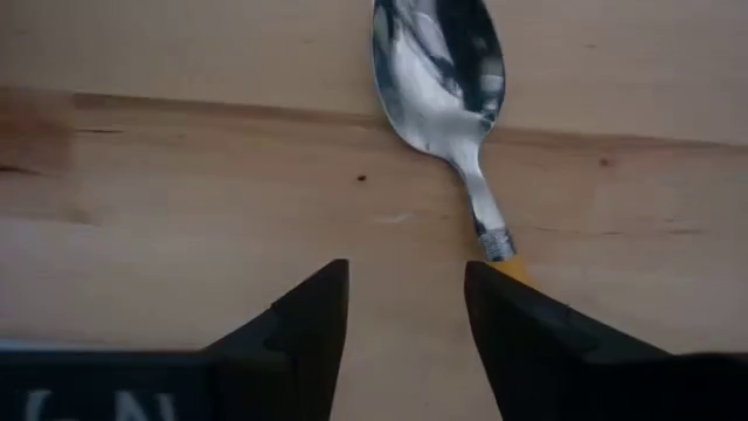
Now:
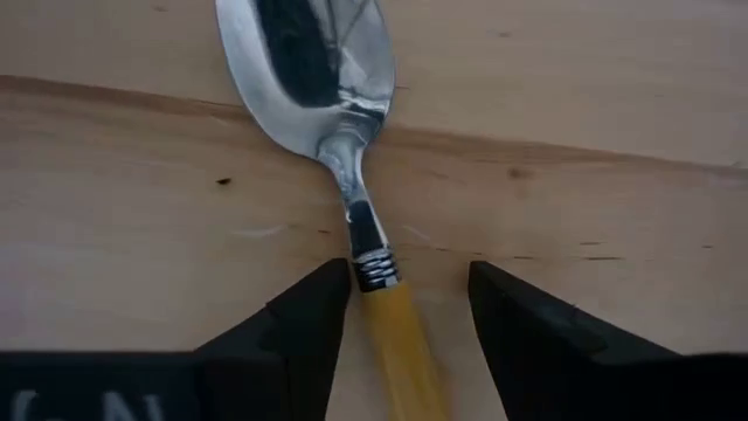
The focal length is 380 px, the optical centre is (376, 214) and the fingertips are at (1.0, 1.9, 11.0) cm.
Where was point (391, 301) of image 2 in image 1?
[510, 270]
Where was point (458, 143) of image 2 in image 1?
[555, 139]
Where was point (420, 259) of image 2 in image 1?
[527, 237]
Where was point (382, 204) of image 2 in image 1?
[497, 192]
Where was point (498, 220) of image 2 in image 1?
[591, 202]
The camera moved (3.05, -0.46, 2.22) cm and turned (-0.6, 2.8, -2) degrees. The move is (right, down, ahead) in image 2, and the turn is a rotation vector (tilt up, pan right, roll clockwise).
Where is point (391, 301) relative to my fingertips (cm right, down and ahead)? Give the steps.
Match in image 1: (510, 270)
Lens distortion: small
With the camera's turn undone = (510, 270) rotated by (0.6, -2.8, 2) degrees = (487, 269)
Parallax in x = 487 − 391 = 96 px
Pixels from centre = 487 − 376 = 111 px
Depth = (focal length × move right − pixels from centre × move ahead) / parallax = (380 × 3.05 − 111 × 2.22) / 96 = (1159 − 246.42) / 96 = 912.58 / 96 = 9.5 cm
Right of the camera = (x − centre x) × depth / focal length = (391 − 376) × 9.5 / 380 = 0.4 cm
Down from the camera = (y − centre y) × depth / focal length = (301 − 214) × 9.5 / 380 = 2.2 cm
From the fingertips = (right, down, depth) − fingertips = (0.4, 2.2, 9.5) − (1.0, 1.9, 11.0) = (-0.6, 0.3, -1.5) cm
If I closed now, would that point be between the fingertips? yes
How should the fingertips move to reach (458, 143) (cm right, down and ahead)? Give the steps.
Match in image 1: (555, 139)
Lens distortion: small
With the camera's turn undone = (555, 139) rotated by (0.6, -2.8, 2) degrees = (536, 142)
Parallax in x = 536 − 458 = 78 px
Pixels from centre = 536 − 376 = 160 px
Depth = (focal length × move right − pixels from centre × move ahead) / parallax = (380 × 3.05 − 160 × 2.22) / 78 = (1159 − 355.2) / 78 = 803.8 / 78 = 10.3 cm
Right of the camera = (x − centre x) × depth / focal length = (458 − 376) × 10.3 / 380 = 2.2 cm
Down from the camera = (y − centre y) × depth / focal length = (143 − 214) × 10.3 / 380 = -1.9 cm
From the fingertips = (right, down, depth) − fingertips = (2.2, -1.9, 10.3) − (1.0, 1.9, 11.0) = (1.2, -3.8, -0.7) cm
If I closed now, would that point be between the fingertips? no
